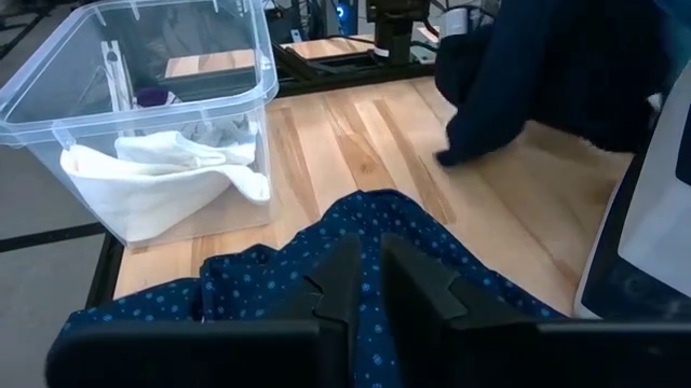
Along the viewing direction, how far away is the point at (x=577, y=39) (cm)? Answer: About 30.1 centimeters.
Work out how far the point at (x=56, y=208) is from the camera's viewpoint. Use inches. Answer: About 57.8 inches.
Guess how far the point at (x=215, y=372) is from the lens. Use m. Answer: About 0.037 meters.
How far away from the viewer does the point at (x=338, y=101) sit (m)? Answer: About 0.502 meters.
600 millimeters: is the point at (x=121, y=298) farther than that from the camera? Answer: No.
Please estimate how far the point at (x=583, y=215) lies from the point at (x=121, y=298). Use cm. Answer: About 41.6 centimeters.
